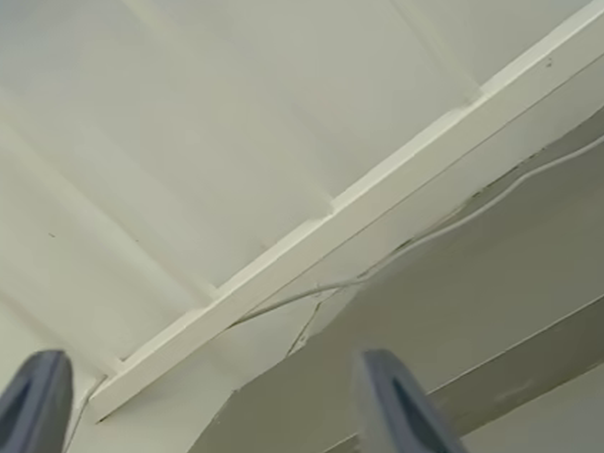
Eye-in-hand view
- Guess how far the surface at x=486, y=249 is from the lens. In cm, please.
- 89.2 cm.
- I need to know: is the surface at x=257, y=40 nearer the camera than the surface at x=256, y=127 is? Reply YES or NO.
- NO.
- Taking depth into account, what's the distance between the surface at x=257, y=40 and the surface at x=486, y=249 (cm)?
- 39.2 cm.
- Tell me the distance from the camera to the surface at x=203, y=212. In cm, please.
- 104.0 cm.
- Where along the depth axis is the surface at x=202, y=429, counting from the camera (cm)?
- 103.7 cm.
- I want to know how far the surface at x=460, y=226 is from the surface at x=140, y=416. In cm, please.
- 51.9 cm.
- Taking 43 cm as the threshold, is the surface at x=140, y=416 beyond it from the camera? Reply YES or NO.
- YES.
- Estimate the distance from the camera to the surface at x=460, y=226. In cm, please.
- 96.8 cm.
